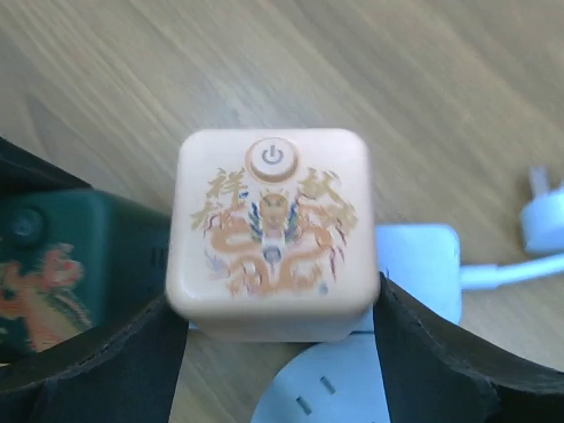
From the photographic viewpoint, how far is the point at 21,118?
0.849 ft

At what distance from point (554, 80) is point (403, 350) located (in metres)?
0.179

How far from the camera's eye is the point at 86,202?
0.481 ft

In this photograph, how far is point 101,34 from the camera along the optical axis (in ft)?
0.852

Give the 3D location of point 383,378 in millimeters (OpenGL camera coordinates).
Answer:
(30, -50, -131)

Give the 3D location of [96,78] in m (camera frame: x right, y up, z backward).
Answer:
(-0.102, 0.074, -0.255)

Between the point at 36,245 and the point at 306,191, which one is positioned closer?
the point at 306,191

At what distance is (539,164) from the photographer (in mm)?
212

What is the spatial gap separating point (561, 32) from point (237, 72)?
0.536 feet

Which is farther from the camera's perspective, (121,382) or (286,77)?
(286,77)

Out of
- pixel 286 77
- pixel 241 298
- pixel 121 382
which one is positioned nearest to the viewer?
pixel 121 382

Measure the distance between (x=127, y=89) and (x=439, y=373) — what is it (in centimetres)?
22.6

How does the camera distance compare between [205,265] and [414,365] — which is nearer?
[414,365]

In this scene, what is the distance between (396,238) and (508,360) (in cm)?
11.5

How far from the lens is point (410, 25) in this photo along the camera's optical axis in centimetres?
23.3

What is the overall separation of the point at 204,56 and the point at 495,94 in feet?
0.497

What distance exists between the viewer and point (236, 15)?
24.9 centimetres

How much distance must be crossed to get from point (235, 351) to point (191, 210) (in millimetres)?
116

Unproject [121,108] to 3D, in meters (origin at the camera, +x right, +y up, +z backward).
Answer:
(-0.087, 0.056, -0.250)

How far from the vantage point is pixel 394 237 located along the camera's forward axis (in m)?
0.194

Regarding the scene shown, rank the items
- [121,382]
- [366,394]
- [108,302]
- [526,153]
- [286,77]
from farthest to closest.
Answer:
[286,77] > [526,153] > [366,394] > [108,302] > [121,382]

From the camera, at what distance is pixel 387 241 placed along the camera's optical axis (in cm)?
19.4

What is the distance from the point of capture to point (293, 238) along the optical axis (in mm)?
121
